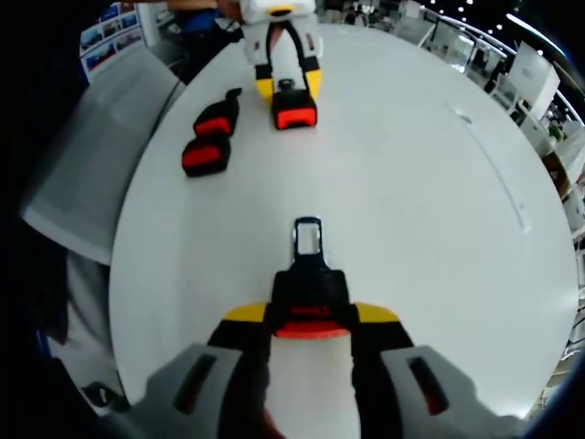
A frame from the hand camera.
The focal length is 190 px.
Which of these is closer to the viewer: the point at (228, 91) or the point at (138, 219)? Answer in JSON.
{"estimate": "point at (138, 219)"}
What depth does the camera see the point at (418, 85) at, in cm? Answer in JSON.
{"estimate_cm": 29.9}
What is the distance between the camera and the point at (297, 205), in cm? Answer in JSON.
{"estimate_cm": 16.7}
farther from camera: the point at (169, 138) than the point at (287, 377)? Answer in JSON.
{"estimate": true}
Estimate depth: the point at (185, 248). Answer in cm. Answer in JSON.
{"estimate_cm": 15.3}
